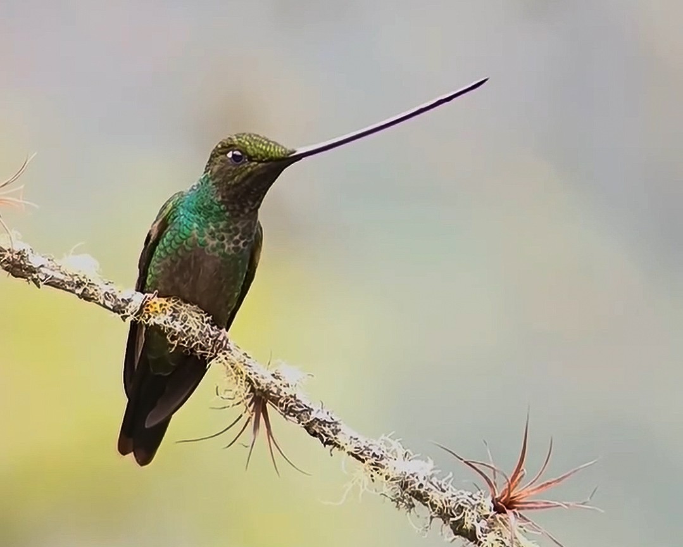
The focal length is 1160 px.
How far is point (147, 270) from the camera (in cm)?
49.4
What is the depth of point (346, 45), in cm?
62.4
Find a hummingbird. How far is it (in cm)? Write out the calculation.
Pixel: (208, 270)
Endpoints: (118, 450), (484, 78)
Size in the image = √((484 - 118)² + (450 - 78)²) = 522 px
Physical size ≈ 21.5 cm
Distance from the camera = focal length × physical size / size in the image = 1160 × 21.5 / 522 = 47.8 cm
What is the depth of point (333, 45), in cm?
62.3
